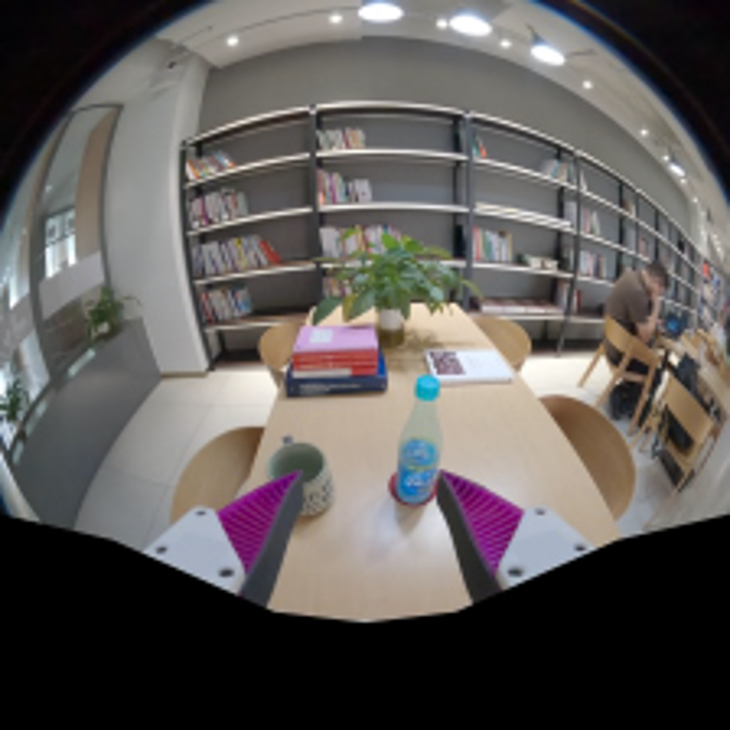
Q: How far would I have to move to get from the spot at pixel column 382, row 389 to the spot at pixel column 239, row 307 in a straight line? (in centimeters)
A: 191.7 cm
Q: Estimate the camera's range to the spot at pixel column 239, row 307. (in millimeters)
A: 2183 mm
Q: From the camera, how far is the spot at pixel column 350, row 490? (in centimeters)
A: 46.2 cm
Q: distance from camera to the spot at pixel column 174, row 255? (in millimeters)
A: 1687 mm
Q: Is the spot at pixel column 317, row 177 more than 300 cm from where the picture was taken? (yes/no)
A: no
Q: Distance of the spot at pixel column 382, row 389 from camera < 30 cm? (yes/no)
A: no
